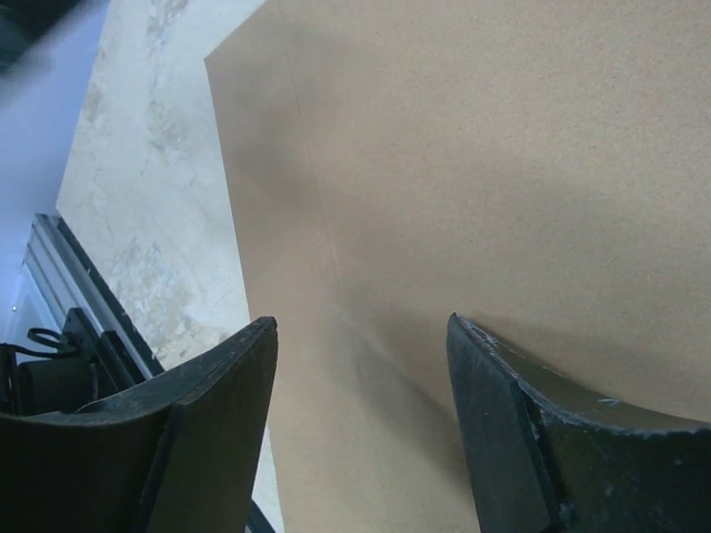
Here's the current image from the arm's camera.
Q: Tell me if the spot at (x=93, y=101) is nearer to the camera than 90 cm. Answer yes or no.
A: yes
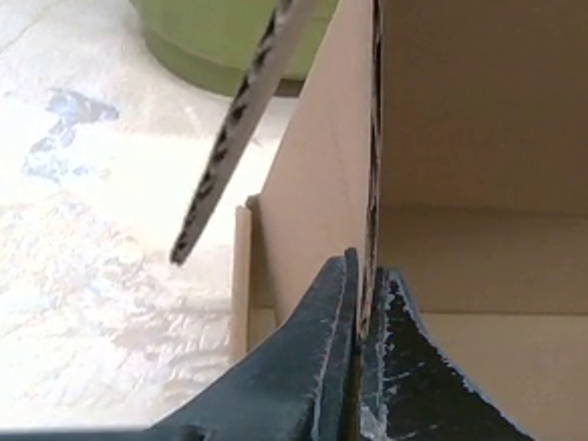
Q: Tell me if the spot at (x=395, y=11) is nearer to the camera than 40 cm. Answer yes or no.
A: yes
